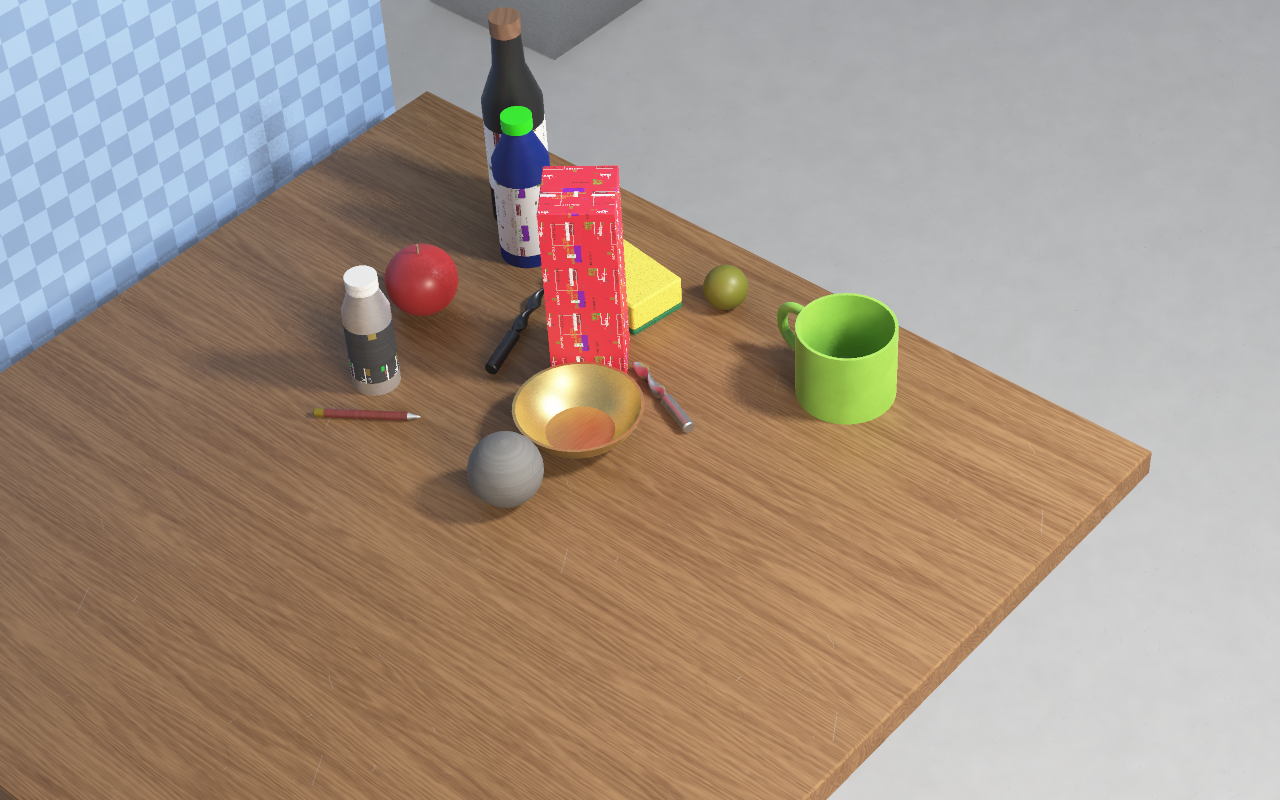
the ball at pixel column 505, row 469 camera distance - 6.8ft
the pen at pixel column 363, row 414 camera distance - 7.2ft
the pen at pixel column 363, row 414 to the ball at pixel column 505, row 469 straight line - 0.6ft
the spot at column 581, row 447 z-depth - 7.1ft
